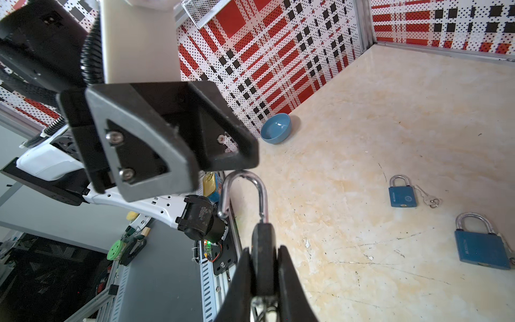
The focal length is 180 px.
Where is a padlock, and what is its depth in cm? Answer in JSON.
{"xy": [403, 199], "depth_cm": 33.2}
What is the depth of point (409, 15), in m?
0.534
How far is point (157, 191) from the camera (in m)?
0.096
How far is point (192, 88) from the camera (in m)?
0.123
